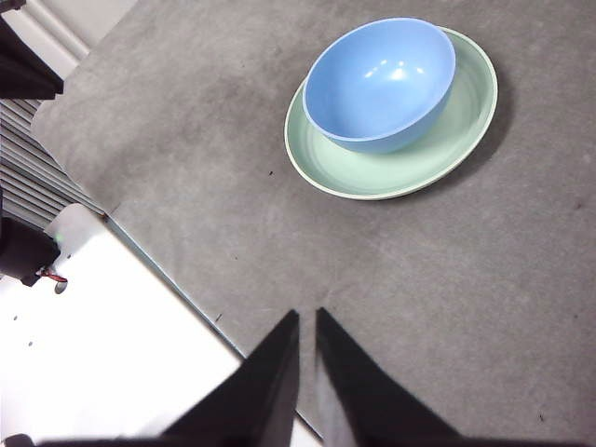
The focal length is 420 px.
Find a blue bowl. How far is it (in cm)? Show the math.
Location: (377, 86)
Edges: (347, 148), (412, 18)
Apparent size = sqrt((412 - 347)**2 + (148 - 18)**2) = 145 px
Physical size ~ 13.3 cm
Depth = focal length * physical size / apparent size = 420 * 13.3 / 145 = 38.5 cm
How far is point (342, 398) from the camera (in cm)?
8.0
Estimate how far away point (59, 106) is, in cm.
67.0
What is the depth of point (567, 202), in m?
0.318
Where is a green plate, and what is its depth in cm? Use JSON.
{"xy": [348, 174], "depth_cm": 40.6}
